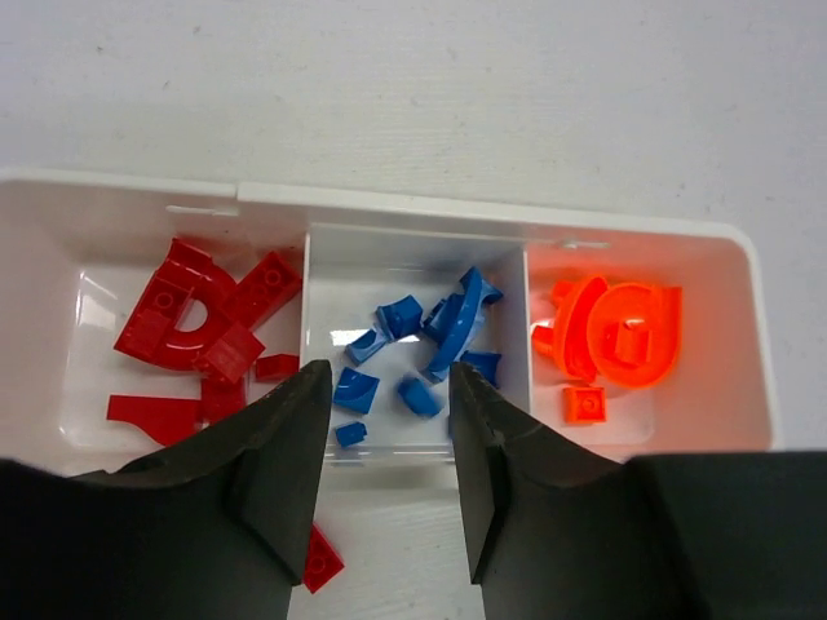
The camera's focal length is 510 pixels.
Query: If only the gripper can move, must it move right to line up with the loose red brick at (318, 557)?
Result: No
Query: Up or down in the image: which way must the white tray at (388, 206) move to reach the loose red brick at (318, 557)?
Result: down
